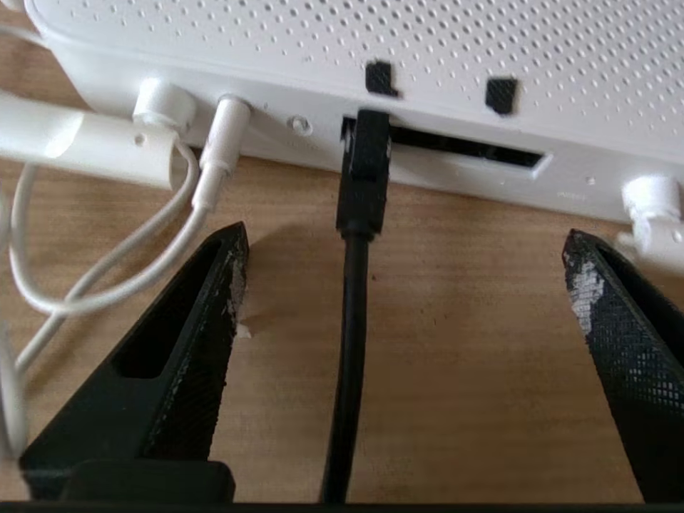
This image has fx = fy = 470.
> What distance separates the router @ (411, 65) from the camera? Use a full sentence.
The distance from the camera to the router @ (411, 65) is 11.0cm.
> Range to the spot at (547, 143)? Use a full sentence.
The spot at (547, 143) lies at roughly 10.9cm from the camera.
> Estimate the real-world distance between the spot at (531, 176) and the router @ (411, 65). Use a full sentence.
The real-world distance between the spot at (531, 176) and the router @ (411, 65) is approximately 4.3cm.
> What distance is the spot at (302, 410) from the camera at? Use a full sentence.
The spot at (302, 410) appears at a camera distance of 11.3cm.
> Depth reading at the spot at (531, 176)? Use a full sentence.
The depth of the spot at (531, 176) is 12.1cm.
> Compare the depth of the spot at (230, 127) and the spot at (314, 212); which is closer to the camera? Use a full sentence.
Checking the spot at (230, 127) against the spot at (314, 212), the one with less depth is the spot at (230, 127).
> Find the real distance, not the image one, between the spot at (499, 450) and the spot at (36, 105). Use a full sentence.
From the spot at (499, 450) to the spot at (36, 105) it is 13.8cm.
